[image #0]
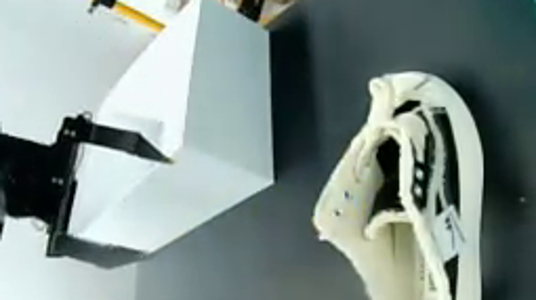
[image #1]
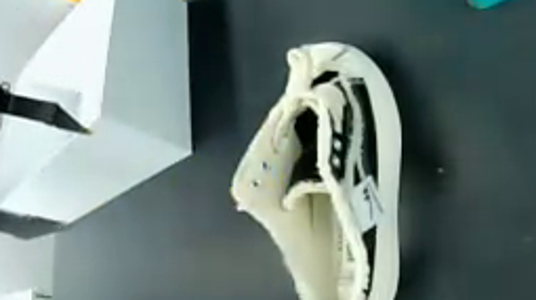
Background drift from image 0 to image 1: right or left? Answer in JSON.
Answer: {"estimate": "left"}
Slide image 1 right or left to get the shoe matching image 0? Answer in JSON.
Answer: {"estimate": "right"}
